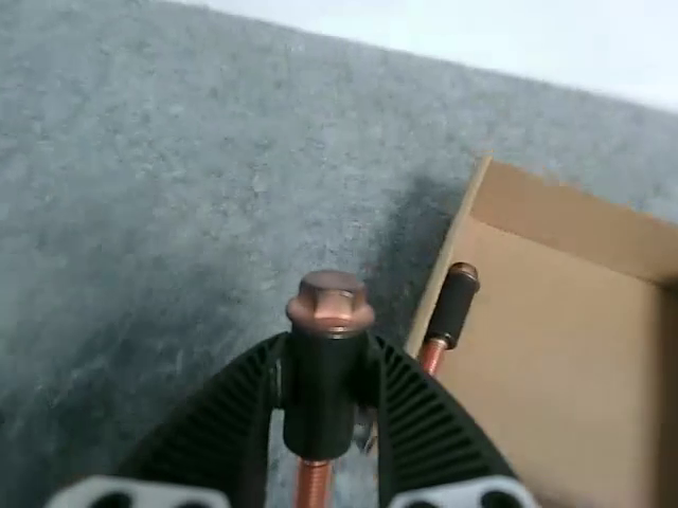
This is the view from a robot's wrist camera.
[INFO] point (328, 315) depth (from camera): 10 centimetres
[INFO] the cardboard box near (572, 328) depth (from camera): 25 centimetres
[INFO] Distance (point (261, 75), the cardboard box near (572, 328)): 26 centimetres
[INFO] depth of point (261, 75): 34 centimetres
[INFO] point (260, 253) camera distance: 26 centimetres
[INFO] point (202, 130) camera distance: 31 centimetres
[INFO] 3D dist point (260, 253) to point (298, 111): 12 centimetres
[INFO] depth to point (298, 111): 33 centimetres
